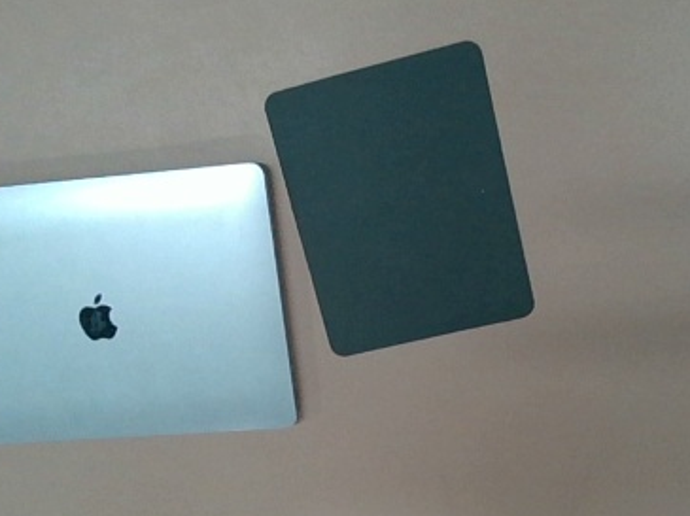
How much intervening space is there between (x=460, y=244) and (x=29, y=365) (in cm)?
36.6

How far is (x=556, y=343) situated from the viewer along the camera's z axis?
1.845 ft

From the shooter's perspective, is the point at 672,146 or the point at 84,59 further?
the point at 84,59

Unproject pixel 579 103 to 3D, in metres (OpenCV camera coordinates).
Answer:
(0.171, -0.112, 0.533)

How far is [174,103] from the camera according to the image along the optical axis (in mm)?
575

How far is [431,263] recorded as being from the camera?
1.857 feet

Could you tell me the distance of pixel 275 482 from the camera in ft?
2.013

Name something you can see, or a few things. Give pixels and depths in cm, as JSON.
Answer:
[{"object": "laptop", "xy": [95, 301], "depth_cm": 59.9}]

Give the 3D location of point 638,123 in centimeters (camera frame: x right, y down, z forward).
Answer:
(21.4, -9.8, 53.0)

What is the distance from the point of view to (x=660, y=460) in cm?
56.5

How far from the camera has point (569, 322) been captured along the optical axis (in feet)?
1.831

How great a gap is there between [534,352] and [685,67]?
236 mm

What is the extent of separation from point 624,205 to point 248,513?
40.0cm

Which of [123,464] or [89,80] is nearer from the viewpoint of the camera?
[89,80]

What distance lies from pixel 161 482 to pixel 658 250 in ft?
1.482

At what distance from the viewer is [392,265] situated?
571mm

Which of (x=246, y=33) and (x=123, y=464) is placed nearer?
(x=246, y=33)

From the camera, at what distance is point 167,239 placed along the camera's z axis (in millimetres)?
581
